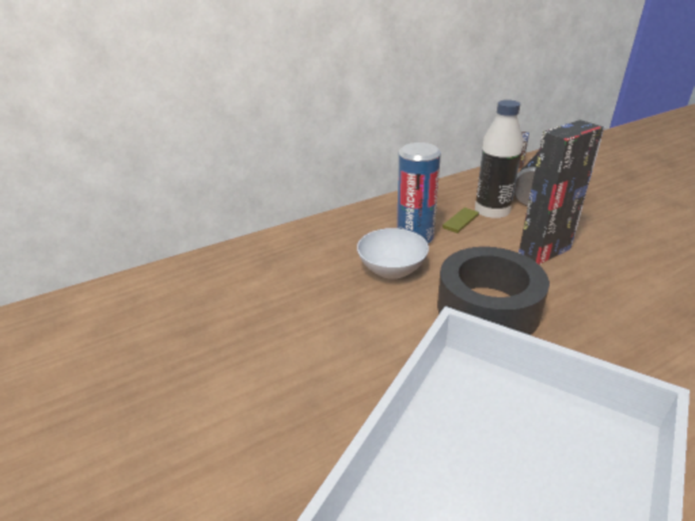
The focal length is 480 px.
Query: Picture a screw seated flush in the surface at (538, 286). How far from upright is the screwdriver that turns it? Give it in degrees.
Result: about 0°
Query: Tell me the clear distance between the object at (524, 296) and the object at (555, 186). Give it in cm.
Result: about 6 cm
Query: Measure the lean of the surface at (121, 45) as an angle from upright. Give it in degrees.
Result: about 0°
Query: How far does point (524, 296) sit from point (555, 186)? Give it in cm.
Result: about 15 cm
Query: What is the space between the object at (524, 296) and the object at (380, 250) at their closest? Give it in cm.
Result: about 3 cm
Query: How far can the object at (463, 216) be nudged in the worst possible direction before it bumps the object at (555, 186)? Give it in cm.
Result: about 9 cm
